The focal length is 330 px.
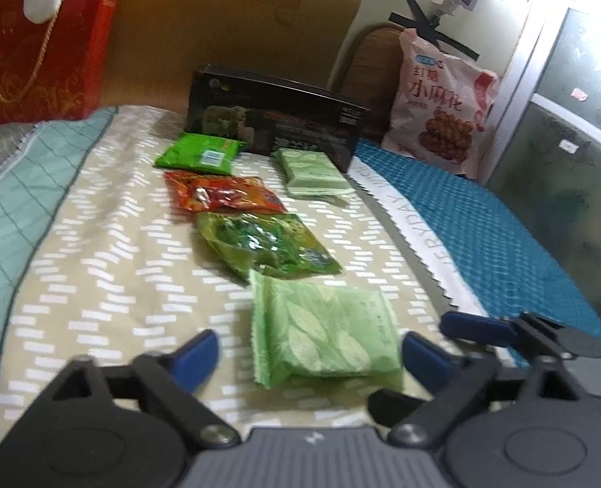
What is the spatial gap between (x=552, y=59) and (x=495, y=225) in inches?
18.67

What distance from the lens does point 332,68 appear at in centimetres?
49.9

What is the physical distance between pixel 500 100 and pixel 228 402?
789mm

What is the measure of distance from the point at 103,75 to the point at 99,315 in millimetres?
421

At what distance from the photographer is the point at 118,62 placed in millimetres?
379

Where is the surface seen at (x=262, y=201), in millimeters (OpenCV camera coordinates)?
(-30, -34, 258)

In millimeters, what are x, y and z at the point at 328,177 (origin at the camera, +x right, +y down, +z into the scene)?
(27, -65, 310)

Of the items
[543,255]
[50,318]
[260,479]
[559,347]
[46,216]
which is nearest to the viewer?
[260,479]

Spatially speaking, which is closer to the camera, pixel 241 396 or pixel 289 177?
pixel 241 396

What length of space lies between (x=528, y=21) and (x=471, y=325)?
2.516ft

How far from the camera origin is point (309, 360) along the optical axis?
0.14m

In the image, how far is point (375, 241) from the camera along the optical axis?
0.903ft

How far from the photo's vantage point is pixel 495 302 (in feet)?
0.85

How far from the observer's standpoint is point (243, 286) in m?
0.19

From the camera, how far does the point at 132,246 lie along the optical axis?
0.613 ft

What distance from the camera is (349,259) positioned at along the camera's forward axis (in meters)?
0.24

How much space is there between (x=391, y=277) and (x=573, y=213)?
535 mm

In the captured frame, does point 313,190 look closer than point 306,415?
No

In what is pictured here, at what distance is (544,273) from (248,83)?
0.44 m

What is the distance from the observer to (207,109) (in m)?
0.32

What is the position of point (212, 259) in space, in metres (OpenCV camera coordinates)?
(-0.055, 0.009, 0.202)

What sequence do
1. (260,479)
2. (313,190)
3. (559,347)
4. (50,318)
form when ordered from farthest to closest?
(313,190) > (559,347) > (50,318) > (260,479)
